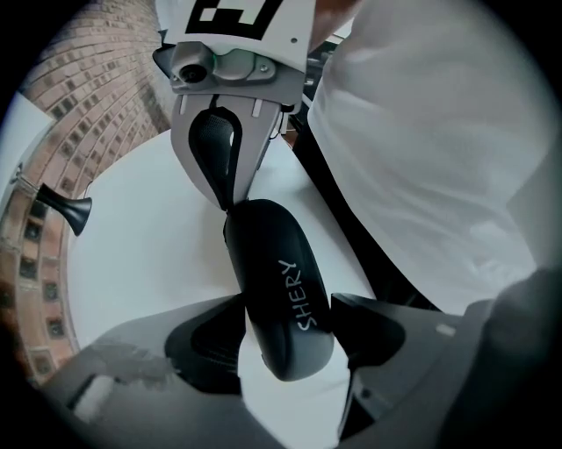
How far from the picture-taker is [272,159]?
0.194 meters

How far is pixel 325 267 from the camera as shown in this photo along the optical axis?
0.482ft

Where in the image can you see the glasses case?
(276,288)

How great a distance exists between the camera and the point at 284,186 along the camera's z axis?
0.584ft

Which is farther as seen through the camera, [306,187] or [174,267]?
[306,187]

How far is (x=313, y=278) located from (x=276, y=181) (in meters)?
0.136

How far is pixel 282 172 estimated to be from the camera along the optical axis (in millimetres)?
186

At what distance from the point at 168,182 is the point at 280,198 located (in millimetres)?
181

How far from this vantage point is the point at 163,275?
4.85 inches

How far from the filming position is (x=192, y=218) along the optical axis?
150 millimetres

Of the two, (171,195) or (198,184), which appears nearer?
(198,184)

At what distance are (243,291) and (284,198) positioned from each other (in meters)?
0.120

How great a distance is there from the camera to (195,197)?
15.9 cm

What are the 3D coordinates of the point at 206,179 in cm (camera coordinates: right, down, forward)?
(-6.6, -4.3, 10.1)

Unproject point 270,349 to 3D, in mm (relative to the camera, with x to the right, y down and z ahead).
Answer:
(-11, 97, 84)

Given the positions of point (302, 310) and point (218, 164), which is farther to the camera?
point (218, 164)

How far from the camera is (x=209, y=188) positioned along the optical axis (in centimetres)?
10.6

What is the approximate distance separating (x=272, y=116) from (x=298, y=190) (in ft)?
0.362
